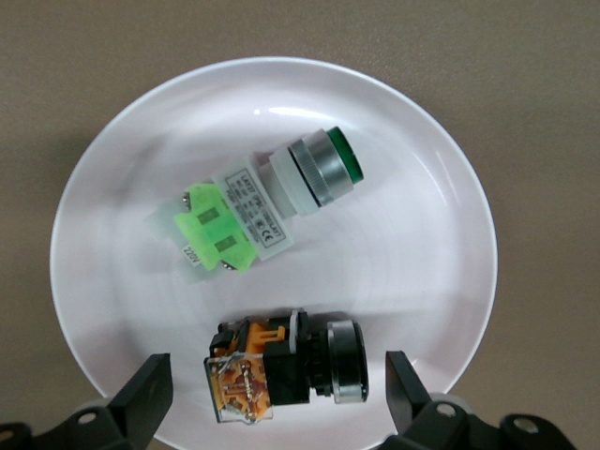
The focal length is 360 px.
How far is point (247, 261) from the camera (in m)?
0.14
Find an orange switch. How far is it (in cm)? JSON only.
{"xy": [281, 370], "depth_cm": 14.8}
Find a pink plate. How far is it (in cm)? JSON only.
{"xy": [441, 216], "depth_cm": 15.7}
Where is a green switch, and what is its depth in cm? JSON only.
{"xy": [267, 206], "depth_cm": 12.9}
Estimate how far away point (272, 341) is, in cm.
15.5
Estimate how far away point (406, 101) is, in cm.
13.0
